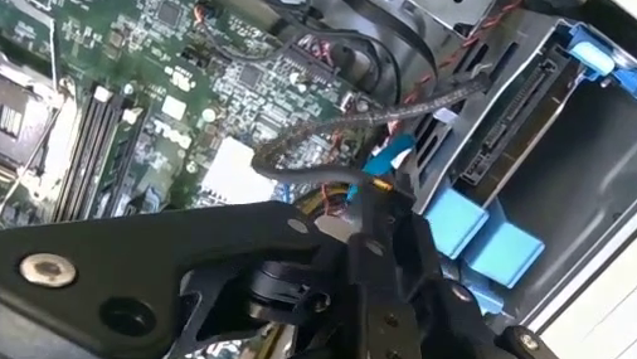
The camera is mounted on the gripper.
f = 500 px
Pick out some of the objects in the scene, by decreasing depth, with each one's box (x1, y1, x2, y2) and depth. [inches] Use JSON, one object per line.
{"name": "blue plastic latch", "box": [346, 134, 415, 202], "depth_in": 9.6}
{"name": "blue plastic latch", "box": [463, 200, 545, 288], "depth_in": 8.5}
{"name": "blue plastic latch", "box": [424, 184, 490, 259], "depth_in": 8.2}
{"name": "blue plastic latch", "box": [567, 26, 616, 77], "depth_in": 6.7}

